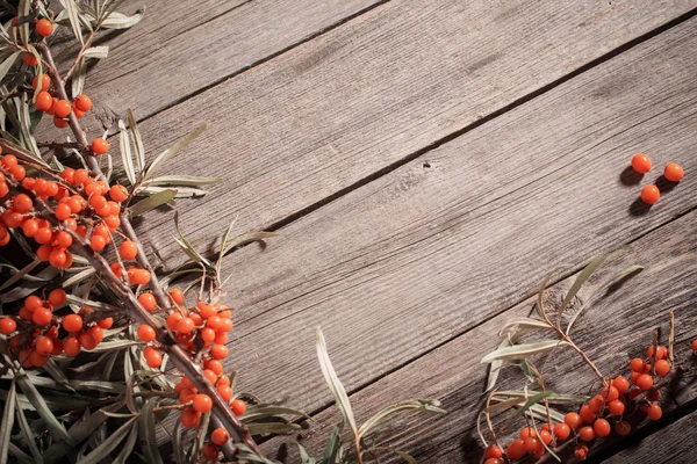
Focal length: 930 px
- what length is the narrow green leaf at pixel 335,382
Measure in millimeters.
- 47 mm.
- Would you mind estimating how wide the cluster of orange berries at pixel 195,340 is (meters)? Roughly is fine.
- 0.03 m.
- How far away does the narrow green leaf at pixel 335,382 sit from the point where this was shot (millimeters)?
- 389 mm.
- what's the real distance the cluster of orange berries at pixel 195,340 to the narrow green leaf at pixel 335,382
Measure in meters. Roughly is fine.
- 0.06 m.
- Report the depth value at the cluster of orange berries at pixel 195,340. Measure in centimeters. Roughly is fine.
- 38 cm.
